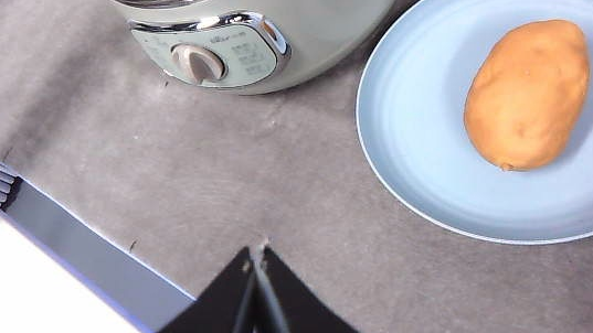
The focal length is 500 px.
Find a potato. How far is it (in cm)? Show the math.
Position in the image: (526, 94)
Opposite edges: (496, 165), (561, 20)
Size in the image = sqrt((561 - 496)^2 + (165 - 20)^2) = 159 px
Real size ≈ 9.2 cm
Depth = focal length * real size / size in the image = 500 * 9.2 / 159 = 28.9 cm
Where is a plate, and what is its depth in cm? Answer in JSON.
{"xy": [413, 144], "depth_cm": 35.3}
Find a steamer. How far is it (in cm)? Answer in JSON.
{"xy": [336, 0], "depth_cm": 33.5}
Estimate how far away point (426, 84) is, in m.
0.36
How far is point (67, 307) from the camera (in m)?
0.44
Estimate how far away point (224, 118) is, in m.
0.44
